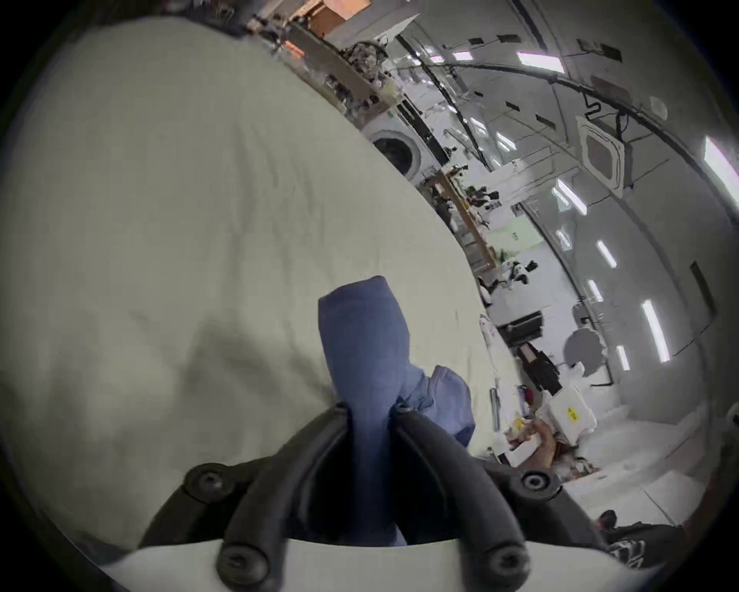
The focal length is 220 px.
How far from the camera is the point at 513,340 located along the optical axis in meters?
6.29

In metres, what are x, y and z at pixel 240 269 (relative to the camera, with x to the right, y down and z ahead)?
(-0.117, -0.025, 0.176)

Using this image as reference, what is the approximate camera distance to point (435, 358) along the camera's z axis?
43.1 centimetres

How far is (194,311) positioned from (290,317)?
0.308 feet

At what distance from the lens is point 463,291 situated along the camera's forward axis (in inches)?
35.11

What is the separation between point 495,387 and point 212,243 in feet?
3.19

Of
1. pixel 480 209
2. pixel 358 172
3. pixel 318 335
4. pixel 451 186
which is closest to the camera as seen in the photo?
pixel 318 335

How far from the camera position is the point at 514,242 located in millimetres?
4593

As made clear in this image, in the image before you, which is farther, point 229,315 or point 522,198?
point 522,198

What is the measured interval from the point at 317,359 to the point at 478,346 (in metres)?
0.71

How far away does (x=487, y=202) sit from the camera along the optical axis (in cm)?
387.3

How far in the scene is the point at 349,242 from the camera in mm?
342

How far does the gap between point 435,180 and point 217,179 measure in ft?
5.78

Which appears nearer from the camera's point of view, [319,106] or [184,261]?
[184,261]

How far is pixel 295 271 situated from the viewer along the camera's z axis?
0.760 feet

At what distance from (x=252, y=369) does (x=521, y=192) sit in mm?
8066

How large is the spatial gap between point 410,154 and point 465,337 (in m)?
1.32

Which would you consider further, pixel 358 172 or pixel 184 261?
pixel 358 172

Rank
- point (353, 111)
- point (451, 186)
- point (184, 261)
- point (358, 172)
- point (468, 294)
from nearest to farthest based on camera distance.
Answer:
point (184, 261) → point (358, 172) → point (468, 294) → point (353, 111) → point (451, 186)

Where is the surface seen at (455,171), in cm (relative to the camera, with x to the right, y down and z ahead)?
(267.8, -390.9, 578.8)

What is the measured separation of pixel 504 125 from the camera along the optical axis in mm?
5344

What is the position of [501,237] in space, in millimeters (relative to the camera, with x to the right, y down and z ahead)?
(3394, -1536, 4873)

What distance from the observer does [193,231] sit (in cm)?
14.3
